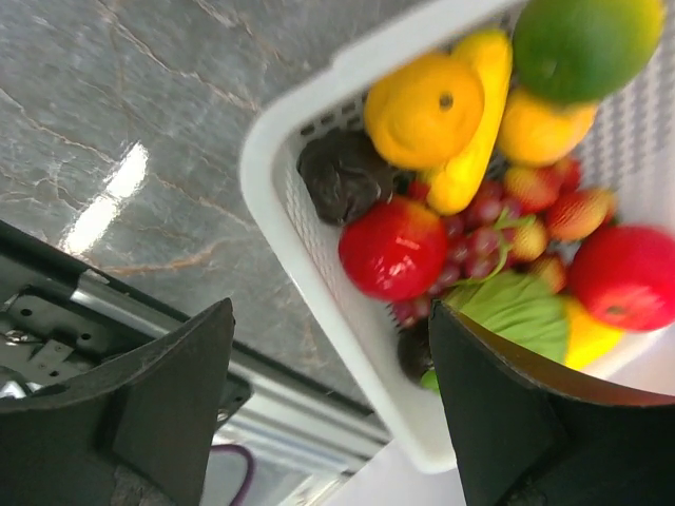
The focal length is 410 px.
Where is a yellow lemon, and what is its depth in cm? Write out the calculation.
Location: (540, 132)
Edges: (538, 165), (551, 104)
Size in pixels = sqrt((551 - 538)^2 + (165 - 104)^2) = 62 px
Actual size ≈ 4.3 cm
Distance = focal length * actual size / size in pixels = 410 * 4.3 / 62 = 28.4 cm
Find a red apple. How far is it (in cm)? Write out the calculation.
Location: (622, 271)
Edges: (621, 226), (621, 327)
Size in pixels = 327 - 226 = 101 px
Actual size ≈ 7.4 cm
Distance = focal length * actual size / size in pixels = 410 * 7.4 / 101 = 30.0 cm
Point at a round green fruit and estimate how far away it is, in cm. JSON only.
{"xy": [580, 50], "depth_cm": 21.8}
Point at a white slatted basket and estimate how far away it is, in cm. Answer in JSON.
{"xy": [627, 153], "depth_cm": 29.4}
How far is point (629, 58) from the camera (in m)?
0.217
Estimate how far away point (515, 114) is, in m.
0.275
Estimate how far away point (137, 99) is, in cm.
24.1
